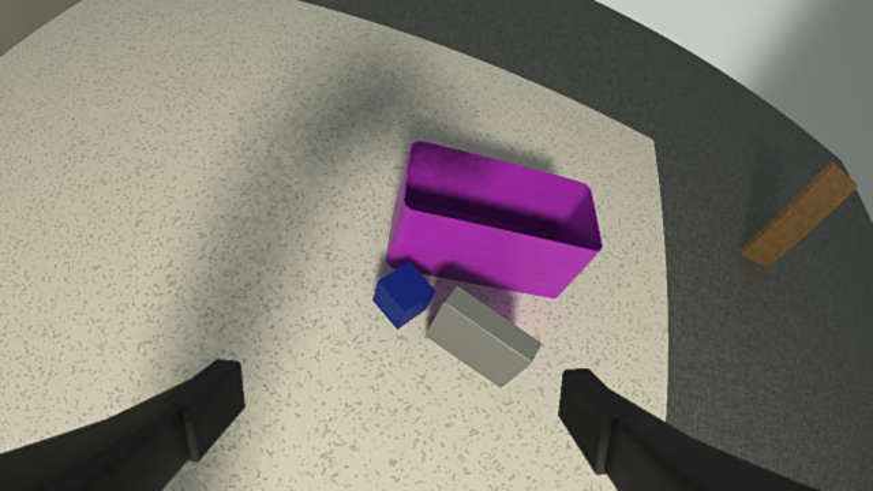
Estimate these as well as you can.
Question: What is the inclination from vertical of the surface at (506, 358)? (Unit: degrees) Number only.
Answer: 0

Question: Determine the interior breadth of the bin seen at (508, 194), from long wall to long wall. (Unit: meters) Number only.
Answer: 0.089

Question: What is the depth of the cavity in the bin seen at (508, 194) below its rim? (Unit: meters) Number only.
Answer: 0.090

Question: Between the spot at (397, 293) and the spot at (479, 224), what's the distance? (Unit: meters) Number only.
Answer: 0.160

